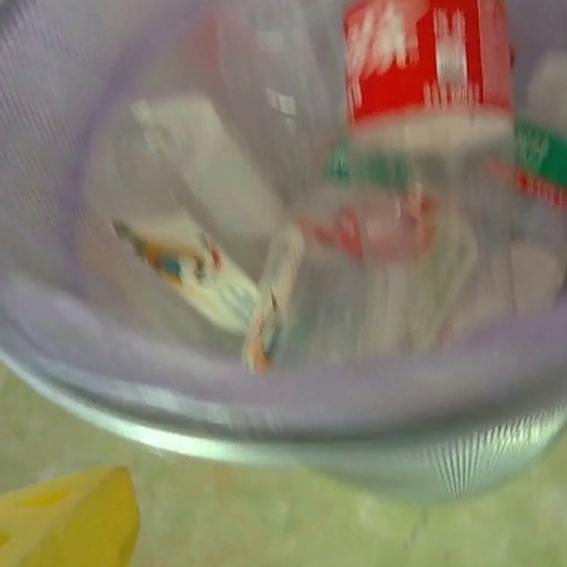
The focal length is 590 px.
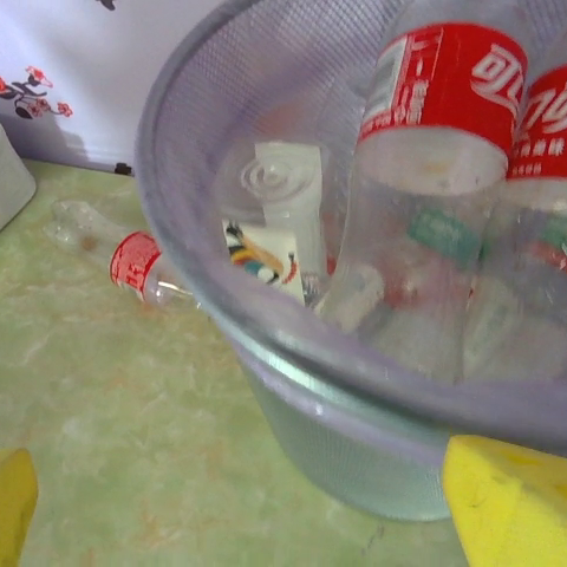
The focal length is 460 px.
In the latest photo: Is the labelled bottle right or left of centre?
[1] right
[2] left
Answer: [1]
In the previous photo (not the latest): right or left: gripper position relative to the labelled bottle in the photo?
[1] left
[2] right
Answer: [1]
